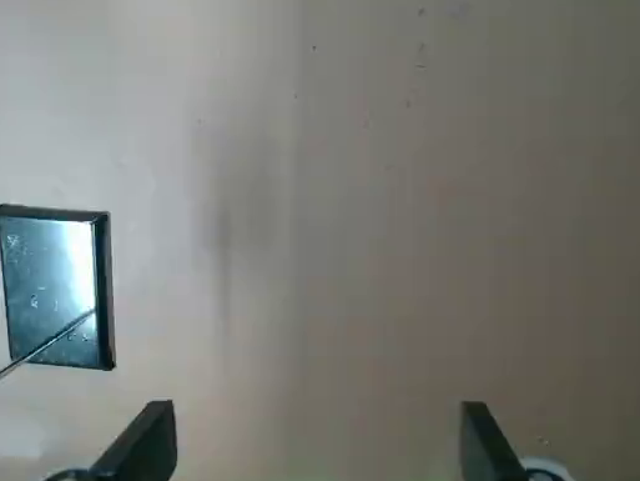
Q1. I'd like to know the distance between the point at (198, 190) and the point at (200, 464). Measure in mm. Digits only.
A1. 378

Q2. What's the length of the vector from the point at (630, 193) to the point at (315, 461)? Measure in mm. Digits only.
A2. 523

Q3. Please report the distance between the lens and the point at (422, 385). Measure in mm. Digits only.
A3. 614

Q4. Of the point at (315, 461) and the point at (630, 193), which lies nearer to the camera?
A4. point at (630, 193)

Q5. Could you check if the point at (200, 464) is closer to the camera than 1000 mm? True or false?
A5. true

